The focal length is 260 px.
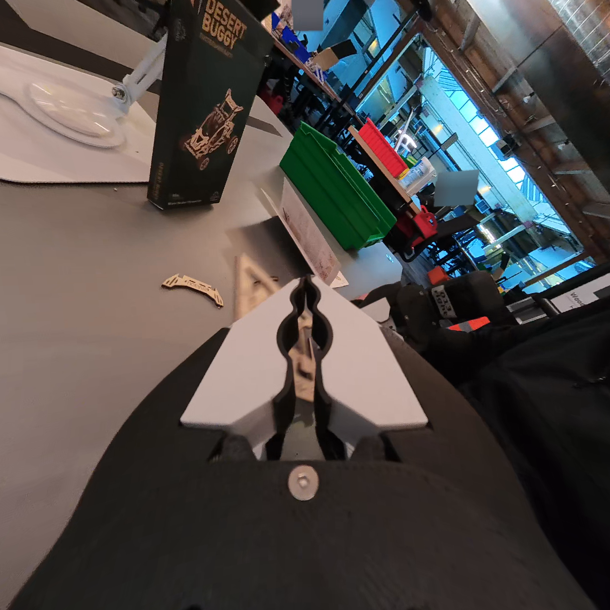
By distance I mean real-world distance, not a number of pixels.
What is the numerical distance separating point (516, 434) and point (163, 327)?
37.6 cm

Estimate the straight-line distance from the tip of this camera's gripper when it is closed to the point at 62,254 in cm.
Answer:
18.3

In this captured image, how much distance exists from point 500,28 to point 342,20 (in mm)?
3308

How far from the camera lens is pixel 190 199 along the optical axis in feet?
0.97

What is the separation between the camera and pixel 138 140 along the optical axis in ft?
1.01

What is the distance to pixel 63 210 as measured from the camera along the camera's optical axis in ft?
0.68

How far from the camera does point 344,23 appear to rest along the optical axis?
493.4 cm

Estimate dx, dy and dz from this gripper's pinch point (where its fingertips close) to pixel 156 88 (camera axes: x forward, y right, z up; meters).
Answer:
(0.266, -0.242, 0.338)

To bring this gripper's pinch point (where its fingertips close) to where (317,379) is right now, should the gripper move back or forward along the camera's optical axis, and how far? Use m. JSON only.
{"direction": "back", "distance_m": 0.077}

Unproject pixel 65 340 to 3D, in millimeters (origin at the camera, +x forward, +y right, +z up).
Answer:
(162, -152, -22)

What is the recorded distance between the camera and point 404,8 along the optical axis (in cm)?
485.6

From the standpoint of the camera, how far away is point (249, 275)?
0.32 metres

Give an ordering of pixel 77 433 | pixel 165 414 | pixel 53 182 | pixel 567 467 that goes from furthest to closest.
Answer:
pixel 567 467 > pixel 53 182 > pixel 77 433 > pixel 165 414

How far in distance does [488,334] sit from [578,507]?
0.27 meters

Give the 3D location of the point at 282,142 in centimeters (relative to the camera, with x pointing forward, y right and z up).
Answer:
(74.4, -6.6, 47.3)

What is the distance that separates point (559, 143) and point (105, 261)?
293.56 inches

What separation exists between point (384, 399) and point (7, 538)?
0.17 metres

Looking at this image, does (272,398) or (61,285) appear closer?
(272,398)

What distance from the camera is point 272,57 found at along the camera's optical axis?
2304 mm

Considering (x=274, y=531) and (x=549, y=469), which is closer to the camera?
(x=274, y=531)

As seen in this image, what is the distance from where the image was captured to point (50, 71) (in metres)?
0.27

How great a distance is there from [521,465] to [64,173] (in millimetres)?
510

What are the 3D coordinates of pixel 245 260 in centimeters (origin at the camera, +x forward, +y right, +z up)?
(32.9, -7.6, 5.7)

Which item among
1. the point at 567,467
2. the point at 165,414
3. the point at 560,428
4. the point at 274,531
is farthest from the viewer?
the point at 560,428

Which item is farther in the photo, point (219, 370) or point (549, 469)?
point (549, 469)

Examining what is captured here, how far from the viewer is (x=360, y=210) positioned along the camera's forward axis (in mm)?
546

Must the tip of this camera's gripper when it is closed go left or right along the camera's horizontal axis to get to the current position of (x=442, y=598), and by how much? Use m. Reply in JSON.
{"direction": "right", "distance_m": 0.020}
